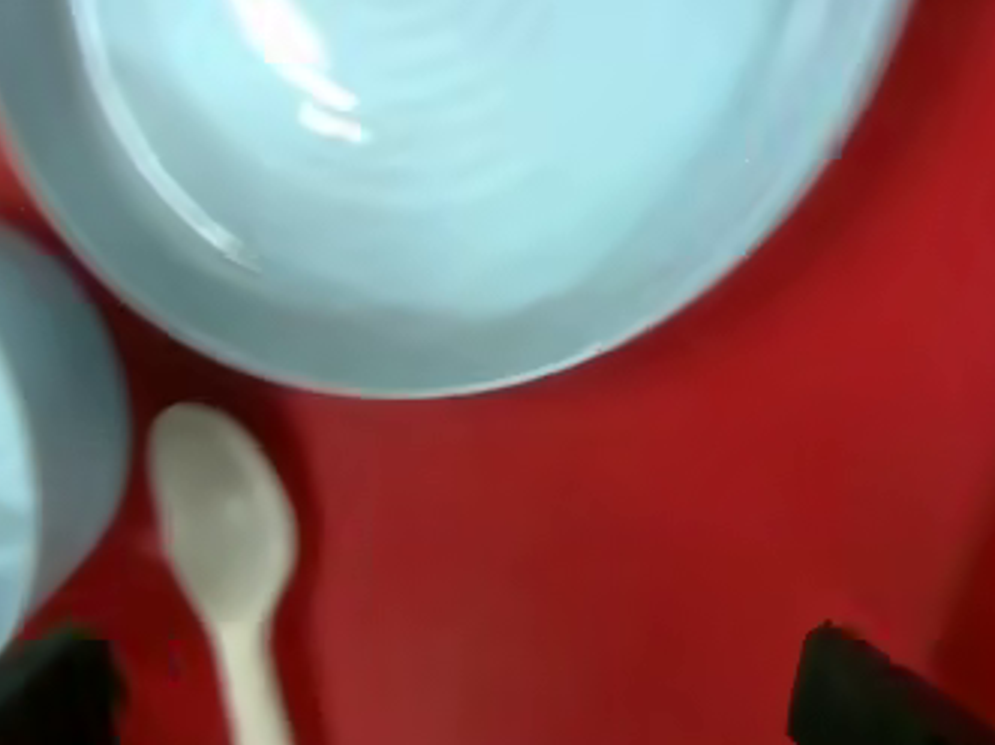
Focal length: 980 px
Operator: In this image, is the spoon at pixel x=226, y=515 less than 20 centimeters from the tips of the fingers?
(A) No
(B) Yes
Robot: (B)
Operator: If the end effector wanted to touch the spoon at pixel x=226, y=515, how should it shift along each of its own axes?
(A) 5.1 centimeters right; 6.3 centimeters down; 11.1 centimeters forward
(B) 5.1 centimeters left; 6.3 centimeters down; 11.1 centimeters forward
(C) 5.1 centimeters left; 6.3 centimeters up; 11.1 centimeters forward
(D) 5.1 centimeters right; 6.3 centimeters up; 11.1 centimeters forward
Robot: (B)
